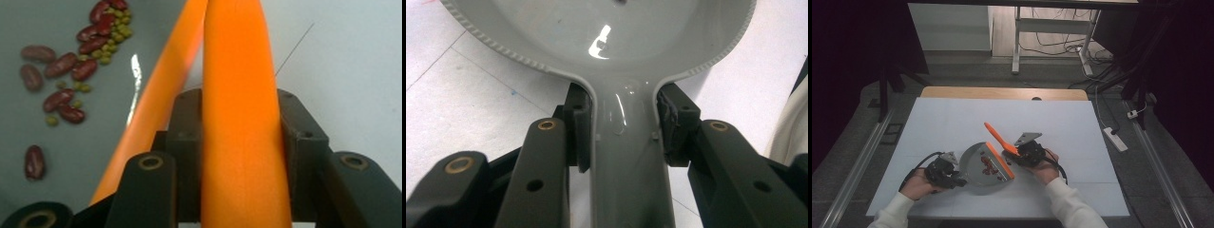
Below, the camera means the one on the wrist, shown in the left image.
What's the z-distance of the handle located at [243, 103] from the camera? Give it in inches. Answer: 3.5 inches.
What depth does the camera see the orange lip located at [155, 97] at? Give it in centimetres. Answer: 15.3 centimetres.
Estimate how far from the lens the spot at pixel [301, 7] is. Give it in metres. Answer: 0.187 metres.
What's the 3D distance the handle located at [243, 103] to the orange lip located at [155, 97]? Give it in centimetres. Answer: 7.3 centimetres.
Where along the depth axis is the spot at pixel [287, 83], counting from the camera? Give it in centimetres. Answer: 16.4 centimetres.
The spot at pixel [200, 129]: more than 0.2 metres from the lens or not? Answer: No.
